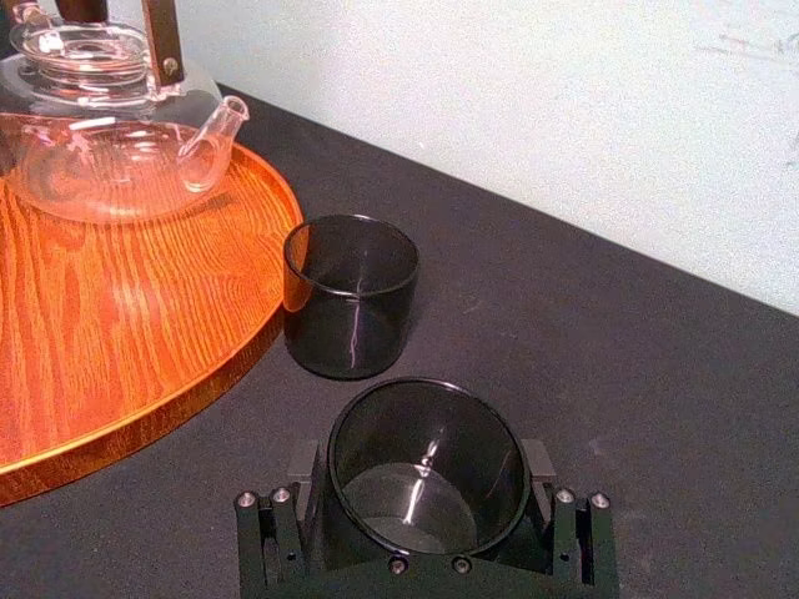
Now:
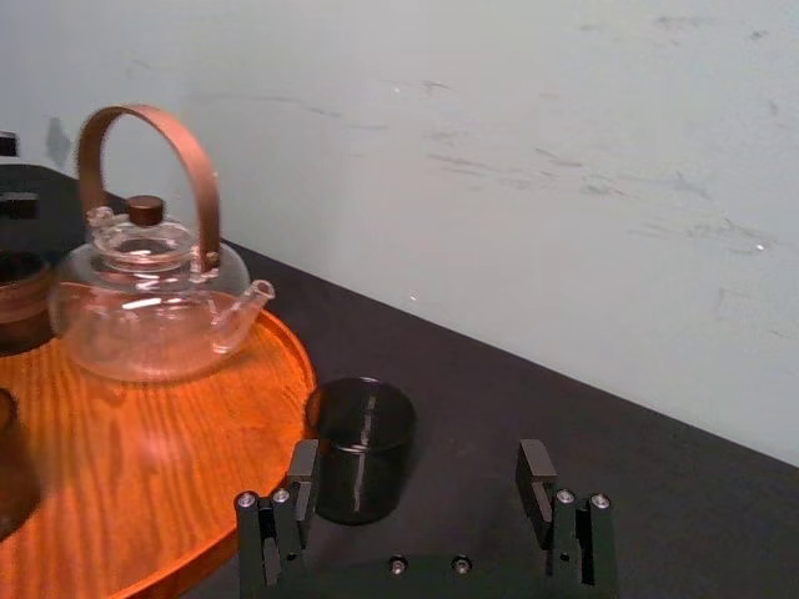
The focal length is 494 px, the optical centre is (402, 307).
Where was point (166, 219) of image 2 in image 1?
[114, 22]
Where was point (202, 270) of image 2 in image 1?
[161, 83]
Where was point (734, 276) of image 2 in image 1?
out of view
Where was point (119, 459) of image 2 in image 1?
[76, 305]
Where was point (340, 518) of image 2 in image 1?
[332, 374]
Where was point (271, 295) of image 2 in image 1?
[245, 115]
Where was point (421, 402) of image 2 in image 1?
[428, 255]
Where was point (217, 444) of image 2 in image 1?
[190, 292]
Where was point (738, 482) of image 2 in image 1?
[784, 350]
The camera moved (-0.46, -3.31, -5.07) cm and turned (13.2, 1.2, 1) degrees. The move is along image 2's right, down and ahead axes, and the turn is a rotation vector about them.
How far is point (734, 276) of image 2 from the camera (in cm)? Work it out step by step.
In image 1: out of view, so can't triangulate
Estimated depth: about 36.8 cm
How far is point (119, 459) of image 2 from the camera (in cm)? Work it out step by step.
In image 1: (76, 305)
Lens distortion: small
Without the rotation = (76, 305) rotated by (-13.2, -1.2, -1) degrees = (53, 428)
Disparity in x = 53 - 119 = -66 px
Pixels from centre = 53 - 402 = -349 px
Depth = (focal length * move right - pixels from centre * move ahead) / disparity = (494 * (-0.46) - (-349) * (-5.07)) / (-66) = (-227.24 - 1769.43) / (-66) = -1996.67 / (-66) = 30.3 cm
